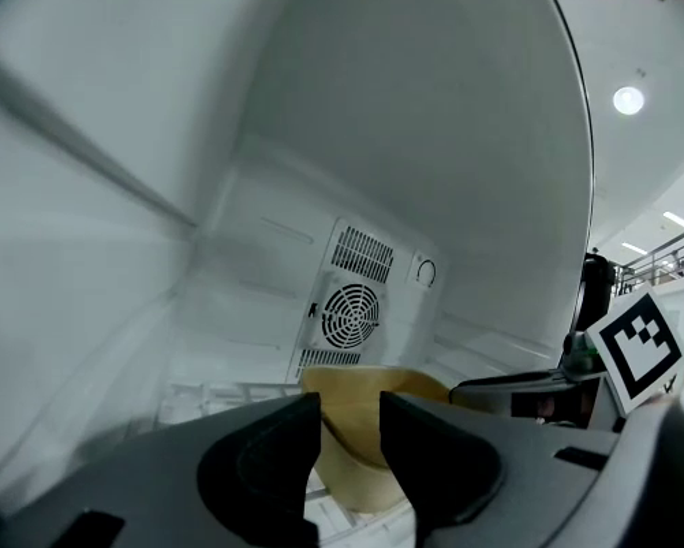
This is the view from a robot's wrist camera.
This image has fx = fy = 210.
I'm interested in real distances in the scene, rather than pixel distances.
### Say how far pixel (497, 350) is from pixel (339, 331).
approx. 0.227 m

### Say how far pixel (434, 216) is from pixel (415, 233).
approx. 0.056 m

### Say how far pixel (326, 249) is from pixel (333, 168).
approx. 0.083 m

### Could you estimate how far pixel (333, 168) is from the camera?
approx. 0.189 m

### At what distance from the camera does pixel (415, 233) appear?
approx. 0.274 m

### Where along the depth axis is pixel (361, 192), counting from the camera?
approx. 0.218 m

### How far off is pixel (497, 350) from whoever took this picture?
approx. 0.237 m

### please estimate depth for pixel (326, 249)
approx. 0.223 m

